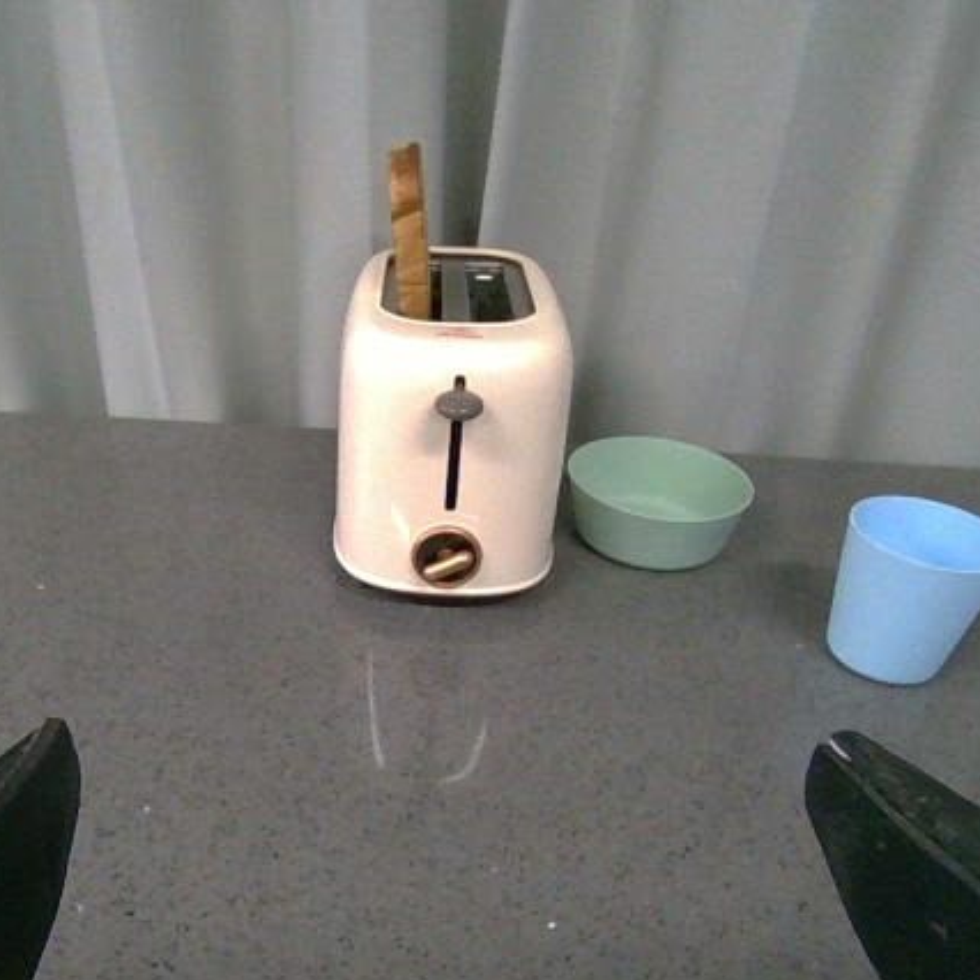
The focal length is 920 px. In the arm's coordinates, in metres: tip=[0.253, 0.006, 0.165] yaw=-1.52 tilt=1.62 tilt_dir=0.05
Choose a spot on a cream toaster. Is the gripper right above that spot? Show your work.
Cream toaster: pixel (449, 426)
Where the gripper would land: below the image
Gap right in the image ≈ 0.046 m
Gap up in the image ≈ 0.380 m
Image right, in the arm's axes = (cos(yaw), sin(yaw)) = (cos(-1.52), sin(-1.52)) = (0.051, -0.999)
Image up, in the arm's axes = (-sin(yaw), cos(yaw)) = (0.999, 0.051)
Move = gap right * image right + gap up * image up = 0.046 * (0.051, -0.999) + 0.380 * (0.999, 0.051) = (0.382, -0.027) m
New position = tip + move = (0.253, 0.006) + (0.382, -0.027) = (0.635, -0.021) m
Distance to move = sqrt(0.382^2 + (-0.027)^2) = 0.383 m
Lined up (within 0.02 m)? 0.383 >= 0.02, so no
